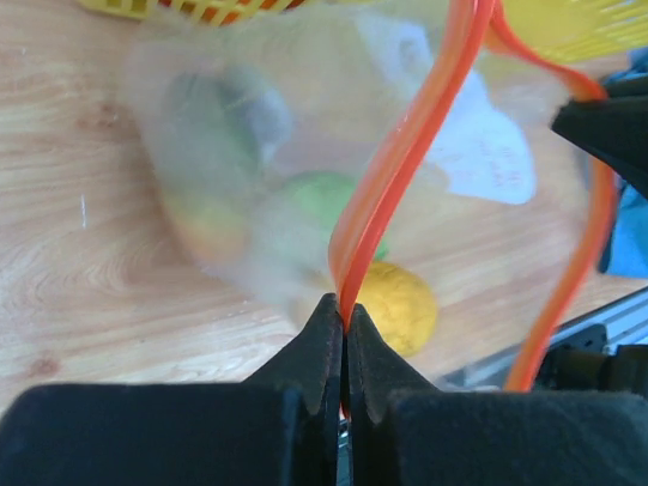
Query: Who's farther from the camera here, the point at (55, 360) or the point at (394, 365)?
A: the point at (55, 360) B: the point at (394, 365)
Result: A
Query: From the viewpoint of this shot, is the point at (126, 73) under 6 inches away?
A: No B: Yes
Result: A
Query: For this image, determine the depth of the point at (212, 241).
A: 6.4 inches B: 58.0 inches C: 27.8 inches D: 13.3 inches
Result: D
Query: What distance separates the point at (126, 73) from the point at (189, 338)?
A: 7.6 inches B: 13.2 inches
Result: A
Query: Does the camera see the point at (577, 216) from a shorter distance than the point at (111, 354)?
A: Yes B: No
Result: B
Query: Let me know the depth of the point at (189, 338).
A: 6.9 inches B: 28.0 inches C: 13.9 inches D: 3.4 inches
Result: C
